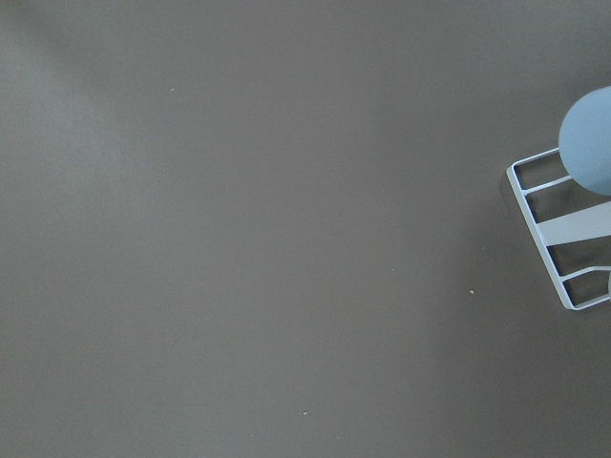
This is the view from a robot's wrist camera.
Find the distance between the spot at (x=587, y=169) and the camera. I need it in cm. Roughly is fine. Answer: 30 centimeters
What depth would a depth sensor at the camera report for the spot at (x=307, y=224)? I need it in cm. Roughly is fine. Answer: 41 centimeters
Check: the spot at (x=382, y=220) nearer than 27 centimeters to camera? Answer: no
Depth of the spot at (x=19, y=162) from the viewer? I need it in cm. Roughly is fine. Answer: 45 centimeters
Let me know the depth of the spot at (x=141, y=145). I need it in cm. Roughly is fine. Answer: 43 centimeters
What's the spatial distance between the spot at (x=288, y=340) and the spot at (x=382, y=220)? I need it in cm. Roughly is fine. Answer: 14 centimeters
Q: distance between the spot at (x=19, y=162) and the spot at (x=393, y=80)? I need it in cm. Roughly is fine. Answer: 38 centimeters
Work out how far the spot at (x=288, y=340) is from the camera's viewpoint. I need it in cm. Roughly is fine. Answer: 40 centimeters
